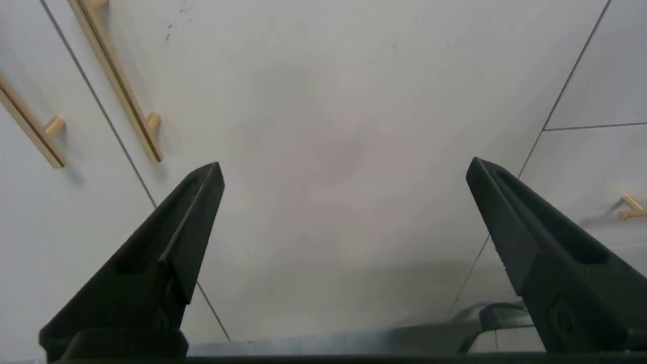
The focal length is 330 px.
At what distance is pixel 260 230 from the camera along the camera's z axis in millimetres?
369

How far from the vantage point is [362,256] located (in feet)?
1.416

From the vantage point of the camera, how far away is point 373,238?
0.404m

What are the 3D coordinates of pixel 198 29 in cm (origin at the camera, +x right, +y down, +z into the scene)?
(-8.2, -10.1, 21.3)

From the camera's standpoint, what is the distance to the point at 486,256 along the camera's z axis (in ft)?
1.538

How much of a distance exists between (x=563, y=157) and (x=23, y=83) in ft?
1.564

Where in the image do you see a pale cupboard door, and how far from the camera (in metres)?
(334, 152), 0.299 metres

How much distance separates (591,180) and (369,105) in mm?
296

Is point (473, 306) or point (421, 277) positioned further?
point (473, 306)

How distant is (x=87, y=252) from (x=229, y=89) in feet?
0.903

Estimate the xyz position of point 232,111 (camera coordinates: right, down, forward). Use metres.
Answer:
(-0.073, -0.058, 0.259)

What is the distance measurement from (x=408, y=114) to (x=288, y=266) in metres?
0.256

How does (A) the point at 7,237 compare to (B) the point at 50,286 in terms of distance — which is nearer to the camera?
(A) the point at 7,237

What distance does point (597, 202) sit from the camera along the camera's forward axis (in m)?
0.405

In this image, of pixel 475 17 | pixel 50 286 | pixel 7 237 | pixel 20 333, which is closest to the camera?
pixel 475 17

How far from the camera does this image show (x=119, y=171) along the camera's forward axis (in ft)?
0.949

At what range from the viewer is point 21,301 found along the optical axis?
42.3cm

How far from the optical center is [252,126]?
0.888ft
